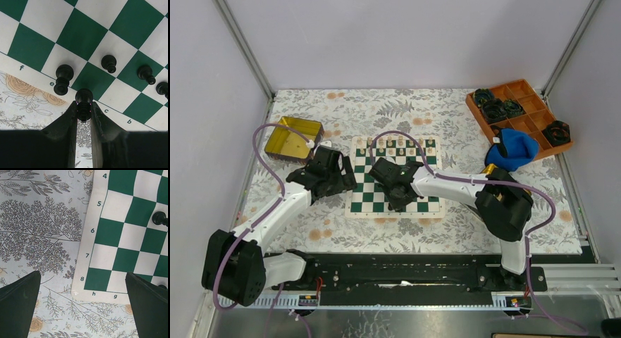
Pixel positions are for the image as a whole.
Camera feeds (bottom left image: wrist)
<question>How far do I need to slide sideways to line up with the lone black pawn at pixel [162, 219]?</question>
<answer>About 11.0 cm to the right.</answer>
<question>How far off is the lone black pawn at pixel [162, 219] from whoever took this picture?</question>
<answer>About 21.0 cm from the camera.</answer>
